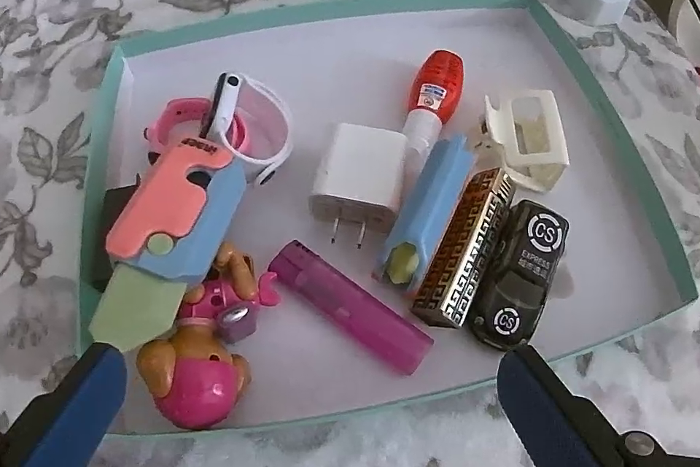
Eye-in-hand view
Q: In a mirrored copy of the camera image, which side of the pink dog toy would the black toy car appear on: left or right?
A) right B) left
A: B
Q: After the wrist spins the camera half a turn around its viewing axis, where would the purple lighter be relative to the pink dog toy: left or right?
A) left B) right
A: A
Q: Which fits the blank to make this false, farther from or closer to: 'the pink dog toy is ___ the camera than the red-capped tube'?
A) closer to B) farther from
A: B
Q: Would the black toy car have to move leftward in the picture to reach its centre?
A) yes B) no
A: A
